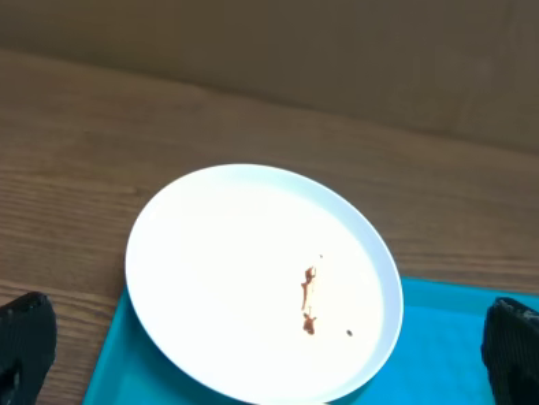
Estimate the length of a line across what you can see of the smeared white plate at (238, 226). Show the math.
Physical span: about 18.1 cm
Opposite edges: (127, 283), (400, 283)
Apparent span = 400 - 127 = 273 px
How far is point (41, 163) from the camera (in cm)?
39.0
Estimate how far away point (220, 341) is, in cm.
27.0
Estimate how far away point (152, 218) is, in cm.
29.8
